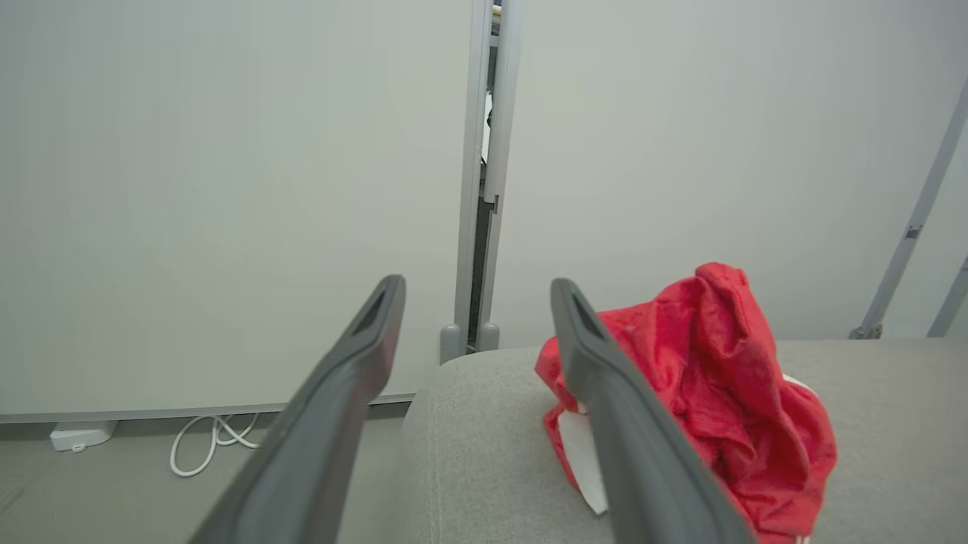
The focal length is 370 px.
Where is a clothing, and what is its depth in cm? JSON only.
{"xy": [718, 378], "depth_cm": 21.9}
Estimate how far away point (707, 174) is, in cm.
71.0
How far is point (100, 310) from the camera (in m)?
0.592
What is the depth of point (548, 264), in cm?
72.7
